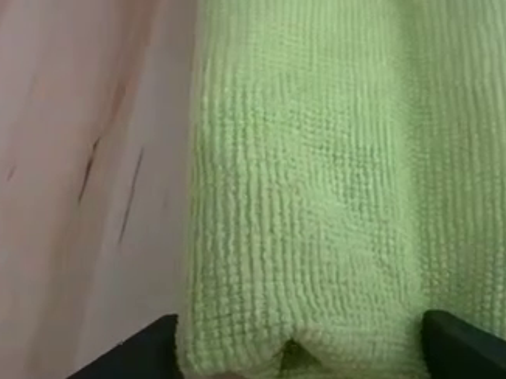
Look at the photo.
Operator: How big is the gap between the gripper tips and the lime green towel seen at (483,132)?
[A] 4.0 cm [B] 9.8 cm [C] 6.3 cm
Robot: C
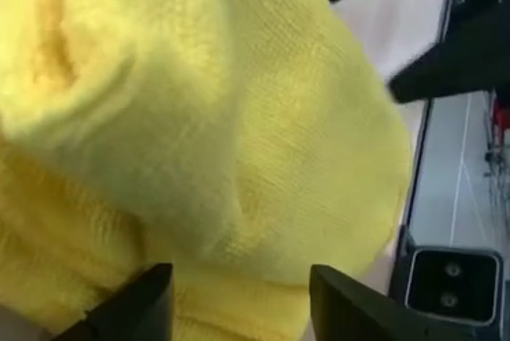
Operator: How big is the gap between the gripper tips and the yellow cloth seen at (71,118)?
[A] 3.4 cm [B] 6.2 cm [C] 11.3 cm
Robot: B
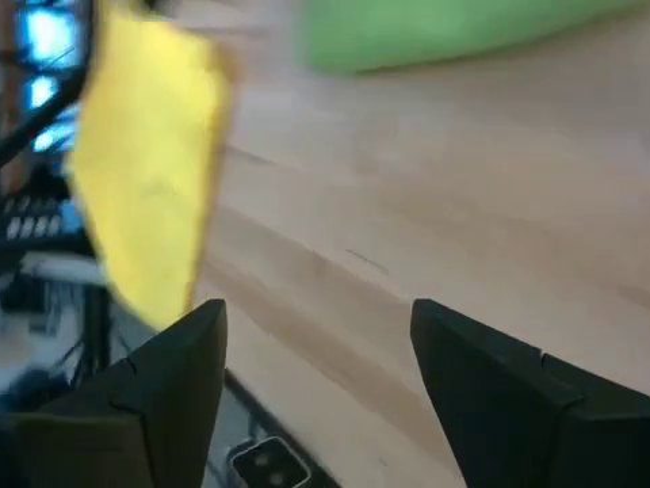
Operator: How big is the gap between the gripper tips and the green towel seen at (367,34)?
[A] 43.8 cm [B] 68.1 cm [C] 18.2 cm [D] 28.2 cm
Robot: C
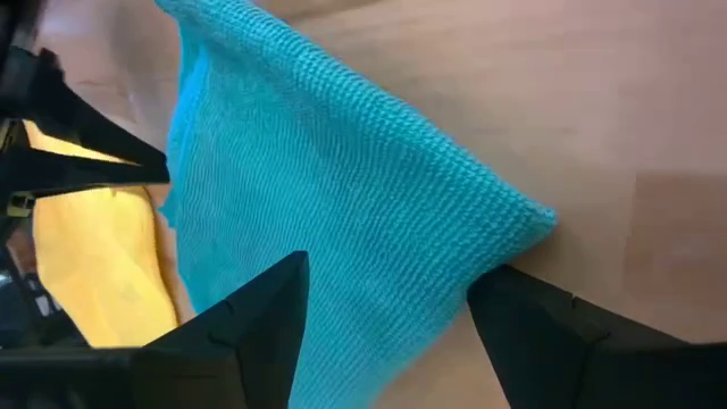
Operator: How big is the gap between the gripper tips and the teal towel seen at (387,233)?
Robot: 1.0 cm.
